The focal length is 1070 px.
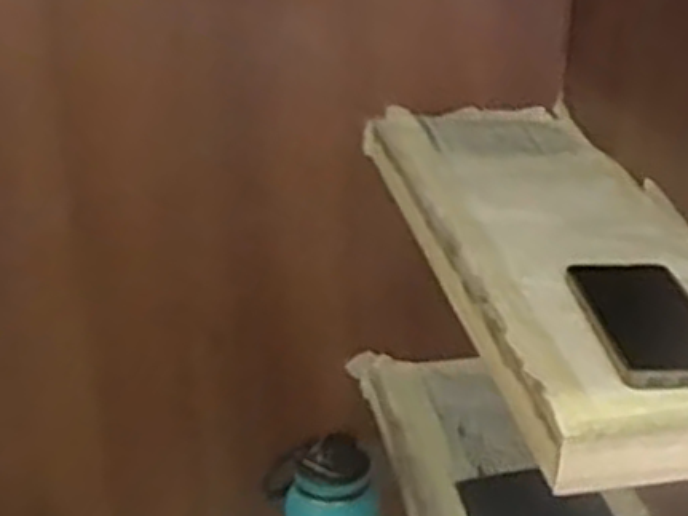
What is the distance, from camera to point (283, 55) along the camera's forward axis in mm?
1089

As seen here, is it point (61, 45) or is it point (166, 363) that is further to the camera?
point (166, 363)

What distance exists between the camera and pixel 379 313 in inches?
48.16

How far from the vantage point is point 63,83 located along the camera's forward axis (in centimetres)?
107.3

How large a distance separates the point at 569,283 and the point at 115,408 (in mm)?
659

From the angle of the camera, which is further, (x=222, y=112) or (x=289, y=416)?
(x=289, y=416)

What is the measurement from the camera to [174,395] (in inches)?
49.09

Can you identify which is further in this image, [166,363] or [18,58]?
[166,363]

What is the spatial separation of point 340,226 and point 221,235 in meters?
0.123

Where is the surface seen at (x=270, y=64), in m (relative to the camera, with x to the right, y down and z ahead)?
(-0.064, -0.183, 1.091)

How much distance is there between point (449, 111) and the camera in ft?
3.700

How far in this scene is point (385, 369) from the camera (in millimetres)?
1227

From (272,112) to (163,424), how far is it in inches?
15.13

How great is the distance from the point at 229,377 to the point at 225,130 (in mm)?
288

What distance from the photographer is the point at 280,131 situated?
1.126m

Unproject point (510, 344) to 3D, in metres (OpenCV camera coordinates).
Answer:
(0.104, 0.054, 0.671)

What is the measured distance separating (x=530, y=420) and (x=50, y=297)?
2.305 ft

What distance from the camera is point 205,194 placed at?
3.762 ft

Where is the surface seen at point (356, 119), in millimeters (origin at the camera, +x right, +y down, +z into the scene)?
(17, -139, 1129)

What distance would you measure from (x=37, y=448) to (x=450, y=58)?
622mm

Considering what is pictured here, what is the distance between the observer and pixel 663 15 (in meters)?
0.820
